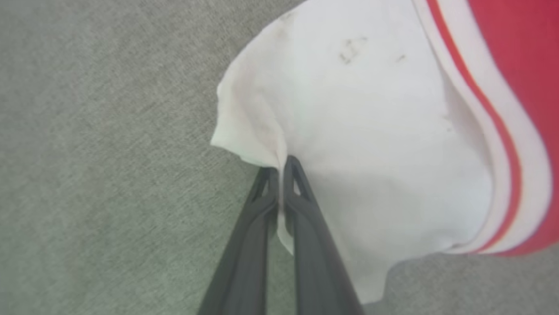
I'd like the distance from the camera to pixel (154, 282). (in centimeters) About 11.1 cm from the camera.
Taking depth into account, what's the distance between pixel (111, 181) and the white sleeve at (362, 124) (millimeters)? Straight line: 117 mm.
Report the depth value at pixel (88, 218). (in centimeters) Around 11.5 cm.
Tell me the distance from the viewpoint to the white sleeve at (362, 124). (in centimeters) The camera is 10.3 cm from the white sleeve at (362, 124).
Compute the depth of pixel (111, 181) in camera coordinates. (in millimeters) The camera is 114 mm from pixel (111, 181).
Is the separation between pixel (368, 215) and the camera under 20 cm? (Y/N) Y
